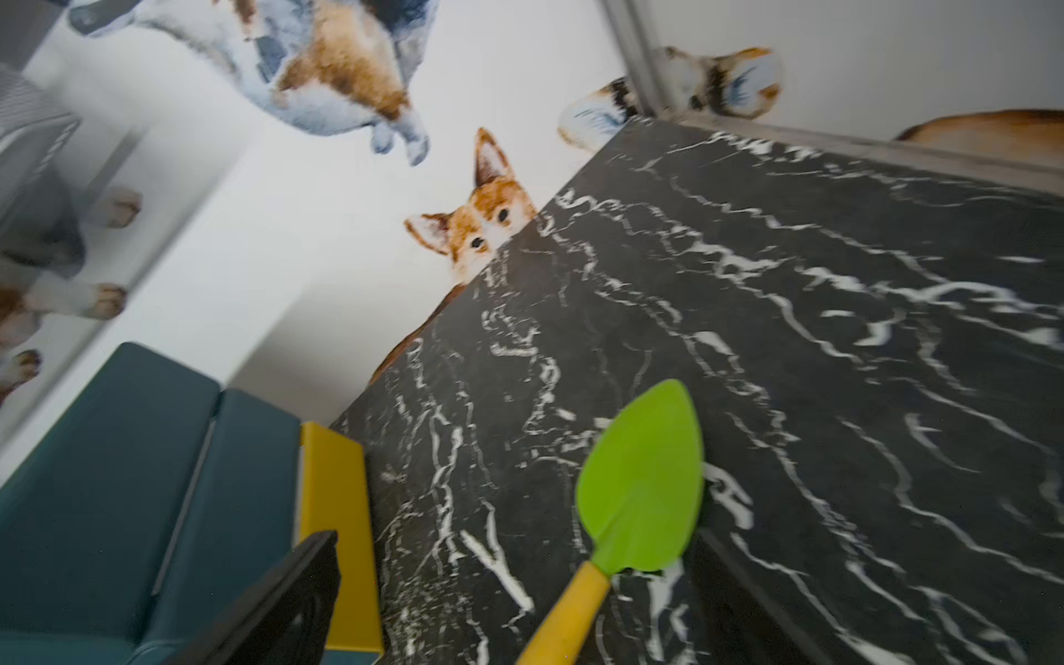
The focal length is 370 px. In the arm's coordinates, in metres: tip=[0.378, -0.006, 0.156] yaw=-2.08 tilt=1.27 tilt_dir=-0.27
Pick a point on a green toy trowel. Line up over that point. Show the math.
Green toy trowel: at (640, 476)
Where the gripper would land: (692, 619)
Error right in the image ≈ -0.008 m
Error up in the image ≈ 0.064 m
Image right, in the arm's axes = (cos(yaw), sin(yaw)) = (cos(-2.08), sin(-2.08)) = (-0.487, -0.873)
Image up, in the arm's axes = (-sin(yaw), cos(yaw)) = (0.873, -0.487)
Move = error right × image right + error up × image up = -0.008 × (-0.487, -0.873) + 0.064 × (0.873, -0.487) = (0.060, -0.024) m
New position = tip + move = (0.378, -0.006) + (0.060, -0.024) = (0.438, -0.030) m
Length of the move = √(0.060² + (-0.024)²) = 0.065 m
Lined up before moving (within 0.02 m)? 0.065 ≥ 0.02, so no
